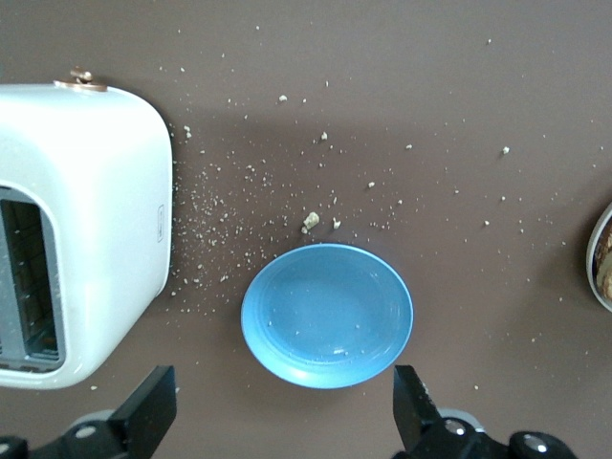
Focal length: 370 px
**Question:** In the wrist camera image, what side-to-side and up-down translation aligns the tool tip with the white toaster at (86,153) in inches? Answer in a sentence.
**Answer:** Before approaching the white toaster at (86,153), the arm must first move 5.2 inches left and 4.2 inches up.

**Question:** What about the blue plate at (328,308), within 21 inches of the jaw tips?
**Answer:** yes

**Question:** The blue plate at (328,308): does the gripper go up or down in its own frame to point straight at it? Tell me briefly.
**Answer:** The gripper should go down.

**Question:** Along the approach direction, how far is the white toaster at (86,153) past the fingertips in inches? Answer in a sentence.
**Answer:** The fingertips would come level with the white toaster at (86,153) after a forward move of 3.2 inches.

